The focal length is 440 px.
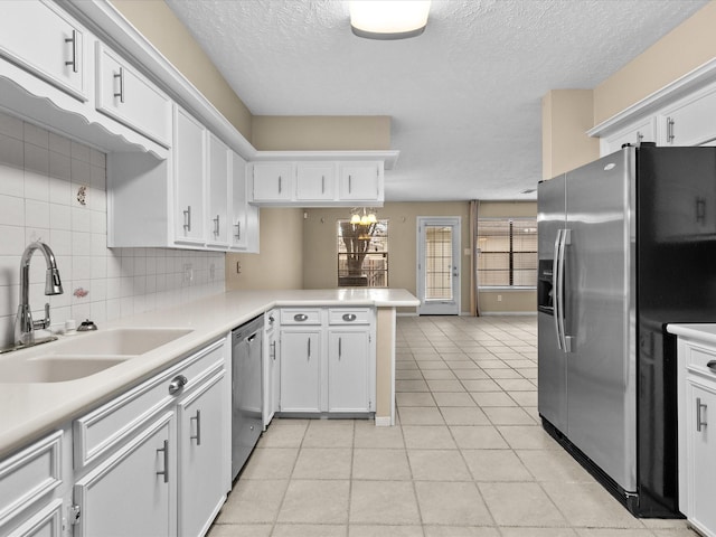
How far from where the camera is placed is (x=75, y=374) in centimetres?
154

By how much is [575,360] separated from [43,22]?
2.88 metres

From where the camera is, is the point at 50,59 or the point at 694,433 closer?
the point at 50,59

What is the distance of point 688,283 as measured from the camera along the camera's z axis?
2121 millimetres

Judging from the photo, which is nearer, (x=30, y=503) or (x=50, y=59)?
(x=30, y=503)

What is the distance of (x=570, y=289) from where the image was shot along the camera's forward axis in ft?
8.57

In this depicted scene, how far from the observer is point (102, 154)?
2.21 m

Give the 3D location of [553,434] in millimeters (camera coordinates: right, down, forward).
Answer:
(1348, 1147, 3045)

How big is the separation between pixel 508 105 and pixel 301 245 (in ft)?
19.2

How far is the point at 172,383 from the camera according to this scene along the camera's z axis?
1557mm

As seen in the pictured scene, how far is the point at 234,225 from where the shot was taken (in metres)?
3.50

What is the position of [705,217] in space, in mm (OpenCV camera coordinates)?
(1679, -246, 2131)

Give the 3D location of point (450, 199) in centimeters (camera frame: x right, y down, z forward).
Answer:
(198, -148, 948)

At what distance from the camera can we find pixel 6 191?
5.24 feet

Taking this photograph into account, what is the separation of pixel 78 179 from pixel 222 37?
1282 millimetres

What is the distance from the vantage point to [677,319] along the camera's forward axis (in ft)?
6.90

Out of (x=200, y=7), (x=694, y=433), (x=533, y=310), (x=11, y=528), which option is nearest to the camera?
(x=11, y=528)

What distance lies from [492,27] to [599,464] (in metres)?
2.52

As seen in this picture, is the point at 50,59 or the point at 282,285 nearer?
the point at 50,59

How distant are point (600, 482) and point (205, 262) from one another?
10.1 ft

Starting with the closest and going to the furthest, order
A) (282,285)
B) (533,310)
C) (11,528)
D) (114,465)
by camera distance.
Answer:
(11,528), (114,465), (282,285), (533,310)

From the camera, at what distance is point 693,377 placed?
76.4 inches

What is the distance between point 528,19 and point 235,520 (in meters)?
3.03
